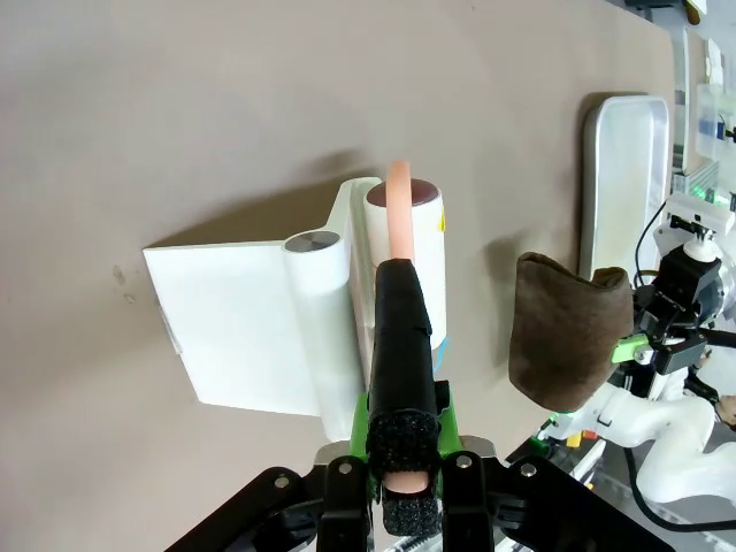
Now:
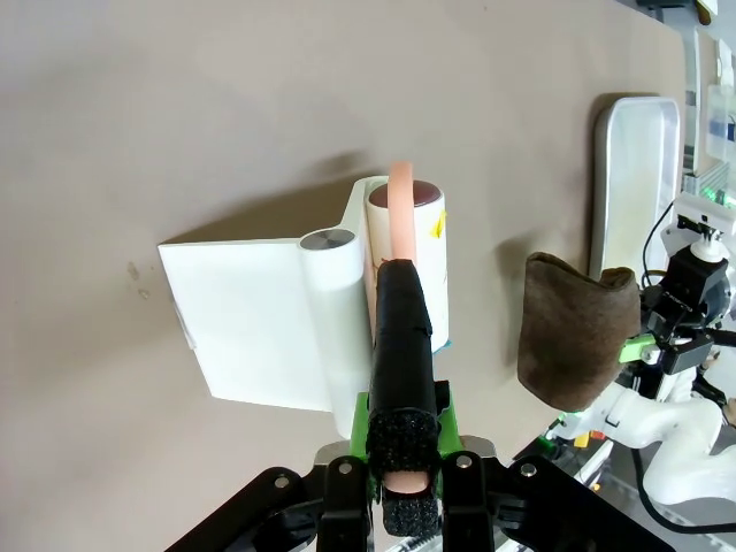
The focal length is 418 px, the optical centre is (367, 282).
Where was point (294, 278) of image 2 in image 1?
[280, 281]
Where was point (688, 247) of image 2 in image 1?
[681, 247]
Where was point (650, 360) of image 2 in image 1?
[643, 360]
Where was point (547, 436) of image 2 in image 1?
[539, 436]
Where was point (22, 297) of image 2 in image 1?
[8, 302]
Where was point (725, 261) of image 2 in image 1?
[718, 261]
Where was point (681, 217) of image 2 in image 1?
[674, 217]
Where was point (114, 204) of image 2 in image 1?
[99, 207]
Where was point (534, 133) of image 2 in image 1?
[522, 133]
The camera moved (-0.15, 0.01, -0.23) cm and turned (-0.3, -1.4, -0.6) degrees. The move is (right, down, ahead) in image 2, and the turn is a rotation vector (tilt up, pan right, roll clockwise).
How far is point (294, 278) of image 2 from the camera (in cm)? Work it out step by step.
Same point in image 1: (280, 281)
Lens distortion: small
With the camera's turn undone = (280, 281) rotated by (0.3, 1.4, 0.6) degrees = (291, 278)
Disparity in x = 291 - 294 = -3 px, too small to triangulate
Depth ≈ 18.5 cm
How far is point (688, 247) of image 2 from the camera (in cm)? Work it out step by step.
Same point in image 1: (681, 247)
Lens distortion: too large to triangulate
Depth ≈ 34.4 cm
